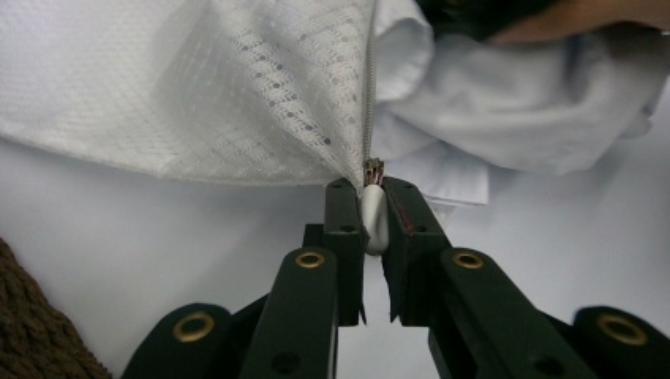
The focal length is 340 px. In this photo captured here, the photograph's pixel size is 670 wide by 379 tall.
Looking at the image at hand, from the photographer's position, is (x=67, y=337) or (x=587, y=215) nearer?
(x=67, y=337)

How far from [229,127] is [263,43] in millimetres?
38

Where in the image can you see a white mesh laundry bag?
(237, 87)

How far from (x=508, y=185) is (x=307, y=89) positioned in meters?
0.17

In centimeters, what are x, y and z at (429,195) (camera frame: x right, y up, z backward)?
(5.4, -0.3, -19.8)

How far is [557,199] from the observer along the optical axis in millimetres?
214

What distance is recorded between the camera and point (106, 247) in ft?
0.56

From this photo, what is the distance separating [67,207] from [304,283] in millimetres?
178

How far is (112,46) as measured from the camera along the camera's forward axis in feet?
0.68

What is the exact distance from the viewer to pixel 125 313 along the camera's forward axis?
0.16m

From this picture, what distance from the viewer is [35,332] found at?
12.6 centimetres

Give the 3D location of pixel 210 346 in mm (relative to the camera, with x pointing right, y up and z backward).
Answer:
(-19, -24, -51)

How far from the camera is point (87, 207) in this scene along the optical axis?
178 mm

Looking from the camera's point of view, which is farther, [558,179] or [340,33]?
[558,179]

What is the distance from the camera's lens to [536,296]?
0.19 m

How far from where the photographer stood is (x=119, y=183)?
0.18 metres

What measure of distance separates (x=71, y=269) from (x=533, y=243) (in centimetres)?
24.6

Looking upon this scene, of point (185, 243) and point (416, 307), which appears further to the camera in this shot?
point (185, 243)
